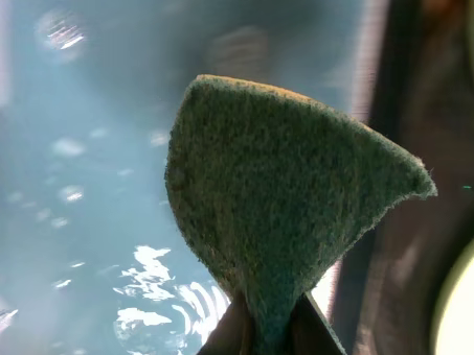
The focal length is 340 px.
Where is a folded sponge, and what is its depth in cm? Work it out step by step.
Position in the image: (278, 199)
Opposite edges: (171, 131), (333, 263)
Apparent size = √((333 - 171)² + (263 - 131)²) = 209 px
True size ≈ 5.3 cm
Distance from the camera = focal length × true size / apparent size = 340 × 5.3 / 209 = 8.6 cm
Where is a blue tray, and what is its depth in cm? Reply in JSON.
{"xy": [70, 209], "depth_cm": 16.0}
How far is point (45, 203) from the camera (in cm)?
15.8
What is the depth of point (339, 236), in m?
0.080
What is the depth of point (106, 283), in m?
0.169
